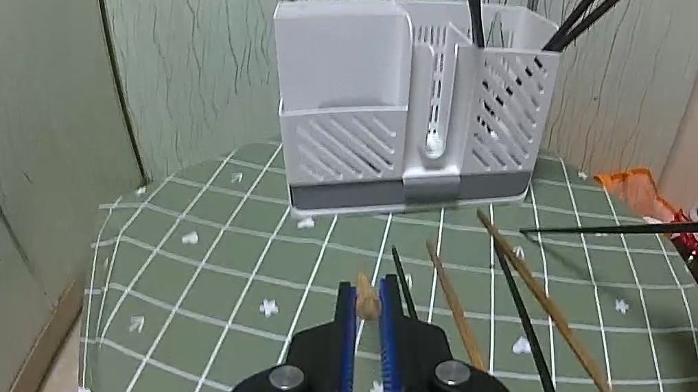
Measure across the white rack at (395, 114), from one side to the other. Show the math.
Real span ≈ 19.3 cm
Edge pixels: (414, 2), (425, 205)
Span in the image = √((425 − 414)² + (205 − 2)²) = 203 px
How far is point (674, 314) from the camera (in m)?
0.292
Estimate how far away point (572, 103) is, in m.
0.785
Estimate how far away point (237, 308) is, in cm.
30.9
